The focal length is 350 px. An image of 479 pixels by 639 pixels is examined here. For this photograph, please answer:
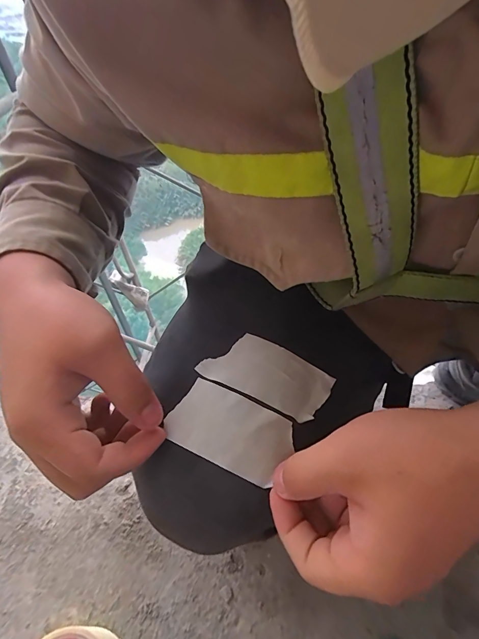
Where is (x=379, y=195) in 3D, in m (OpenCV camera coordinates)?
(0.074, -0.065, 0.184)

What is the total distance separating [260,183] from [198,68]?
0.059 meters

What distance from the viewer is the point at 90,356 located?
0.195 metres

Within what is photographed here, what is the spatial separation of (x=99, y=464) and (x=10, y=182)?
23.4cm

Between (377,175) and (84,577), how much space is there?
464 millimetres

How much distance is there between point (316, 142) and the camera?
6.86 inches

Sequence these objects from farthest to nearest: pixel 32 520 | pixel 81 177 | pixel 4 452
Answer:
pixel 4 452, pixel 32 520, pixel 81 177

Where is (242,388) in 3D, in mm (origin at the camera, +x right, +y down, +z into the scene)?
(2, 49, 247)

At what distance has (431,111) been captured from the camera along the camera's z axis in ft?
0.505

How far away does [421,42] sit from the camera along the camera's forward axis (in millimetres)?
143

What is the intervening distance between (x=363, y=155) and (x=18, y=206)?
9.44 inches

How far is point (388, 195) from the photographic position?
0.606 feet

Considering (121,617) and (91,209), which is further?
(121,617)

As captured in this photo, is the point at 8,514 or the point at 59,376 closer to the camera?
the point at 59,376

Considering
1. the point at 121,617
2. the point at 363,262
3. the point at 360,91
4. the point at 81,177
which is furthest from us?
the point at 121,617

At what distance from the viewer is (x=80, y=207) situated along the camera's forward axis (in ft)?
0.941

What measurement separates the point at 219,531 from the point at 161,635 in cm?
20.0

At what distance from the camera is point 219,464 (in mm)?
225

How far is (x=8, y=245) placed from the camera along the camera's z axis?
22.9 centimetres

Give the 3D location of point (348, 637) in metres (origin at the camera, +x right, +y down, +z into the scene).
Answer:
(0.102, 0.298, 0.327)

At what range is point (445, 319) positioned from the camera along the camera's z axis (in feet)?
0.893

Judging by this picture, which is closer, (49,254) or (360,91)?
(360,91)

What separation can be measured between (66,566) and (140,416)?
29.4cm
